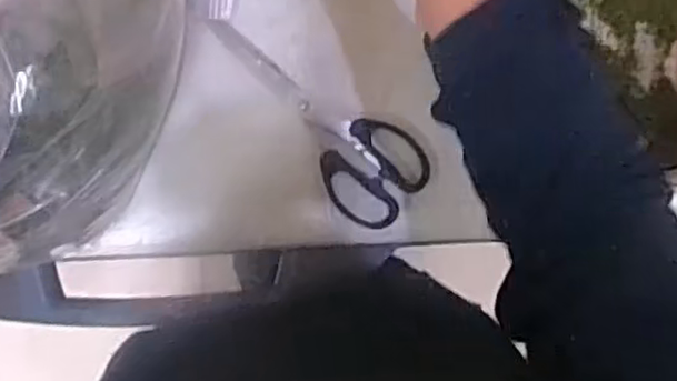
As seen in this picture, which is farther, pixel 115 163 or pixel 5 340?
pixel 5 340

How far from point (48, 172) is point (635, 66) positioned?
457 mm

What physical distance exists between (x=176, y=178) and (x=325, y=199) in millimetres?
111

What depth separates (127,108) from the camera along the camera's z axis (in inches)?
16.53

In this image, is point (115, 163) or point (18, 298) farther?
point (18, 298)

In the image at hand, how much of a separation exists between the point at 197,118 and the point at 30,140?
193 millimetres

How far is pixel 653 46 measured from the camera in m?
0.609

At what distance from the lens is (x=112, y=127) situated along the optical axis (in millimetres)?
419

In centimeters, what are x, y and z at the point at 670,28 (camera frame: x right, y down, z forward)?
(27.0, -13.2, 60.7)

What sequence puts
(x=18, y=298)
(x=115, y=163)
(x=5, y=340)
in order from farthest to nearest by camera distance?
(x=5, y=340)
(x=18, y=298)
(x=115, y=163)

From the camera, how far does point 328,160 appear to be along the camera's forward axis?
1.853 ft

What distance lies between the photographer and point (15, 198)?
1.276 ft

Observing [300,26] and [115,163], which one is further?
[300,26]

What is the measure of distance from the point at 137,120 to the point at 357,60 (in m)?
0.193

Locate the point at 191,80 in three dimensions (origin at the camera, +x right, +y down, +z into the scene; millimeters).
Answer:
(-107, -81, 546)

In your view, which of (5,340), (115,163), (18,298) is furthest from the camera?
(5,340)

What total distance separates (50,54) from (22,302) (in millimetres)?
251

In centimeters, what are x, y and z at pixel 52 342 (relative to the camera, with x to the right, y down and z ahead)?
(-23.1, 12.2, 61.9)

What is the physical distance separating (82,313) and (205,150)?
0.152m

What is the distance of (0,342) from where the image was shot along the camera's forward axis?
1.962 ft

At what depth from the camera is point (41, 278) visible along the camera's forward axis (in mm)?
552

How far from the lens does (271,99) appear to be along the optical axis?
0.556m

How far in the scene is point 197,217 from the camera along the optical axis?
21.92 inches
